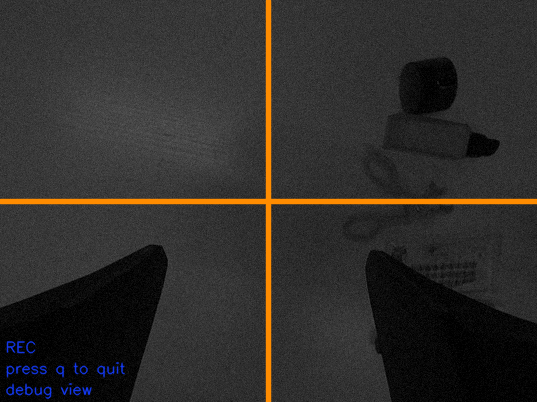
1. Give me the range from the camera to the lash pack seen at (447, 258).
0.370 metres
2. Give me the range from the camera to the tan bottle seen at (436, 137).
0.323 metres
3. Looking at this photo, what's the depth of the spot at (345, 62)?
0.339 metres
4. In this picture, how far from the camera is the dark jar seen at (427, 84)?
0.303 metres
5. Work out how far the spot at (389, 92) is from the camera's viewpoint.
0.345 metres
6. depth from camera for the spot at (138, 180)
0.342 metres
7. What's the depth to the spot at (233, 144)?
0.343 metres
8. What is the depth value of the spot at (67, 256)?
0.348 metres
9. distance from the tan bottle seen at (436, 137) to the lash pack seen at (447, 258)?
0.128 metres
